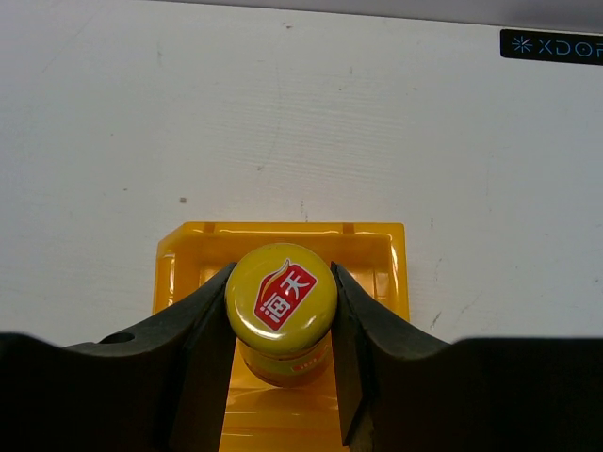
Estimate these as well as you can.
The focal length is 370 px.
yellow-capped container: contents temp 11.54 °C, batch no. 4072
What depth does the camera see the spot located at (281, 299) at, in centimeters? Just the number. 10.4
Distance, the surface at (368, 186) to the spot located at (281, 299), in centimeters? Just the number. 23.6
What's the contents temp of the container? 11.54 °C
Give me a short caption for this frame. Gripper at a yellow-capped container over a bin
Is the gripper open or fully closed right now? It's partly open, with its fingers on either side of a round-topped item.
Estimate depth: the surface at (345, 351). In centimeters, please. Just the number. 8.4
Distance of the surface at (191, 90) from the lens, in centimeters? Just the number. 35.7
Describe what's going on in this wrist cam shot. Two black gripper fingers are positioned around a yellow-capped container with a red label carrying white characters on its top. It's in or above a yellow-orange bin on a pale, scuffed surface. Part of a black label with white lettering shows at the top right.
